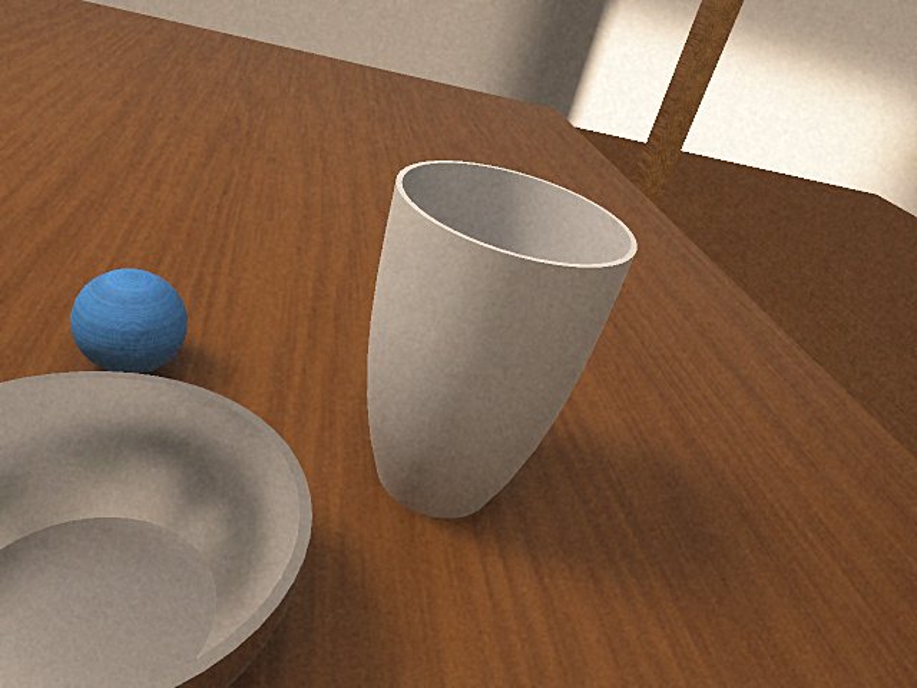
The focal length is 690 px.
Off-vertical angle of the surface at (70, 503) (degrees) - 48 degrees
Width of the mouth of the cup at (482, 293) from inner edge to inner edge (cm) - 7.6 cm
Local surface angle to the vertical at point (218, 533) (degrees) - 45 degrees
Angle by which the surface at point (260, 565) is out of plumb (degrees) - 34 degrees
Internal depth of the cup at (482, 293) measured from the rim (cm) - 11.3 cm
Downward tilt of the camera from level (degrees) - 30 degrees
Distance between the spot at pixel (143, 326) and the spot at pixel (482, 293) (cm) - 14.4 cm
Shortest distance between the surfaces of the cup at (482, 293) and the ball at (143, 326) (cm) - 8.1 cm
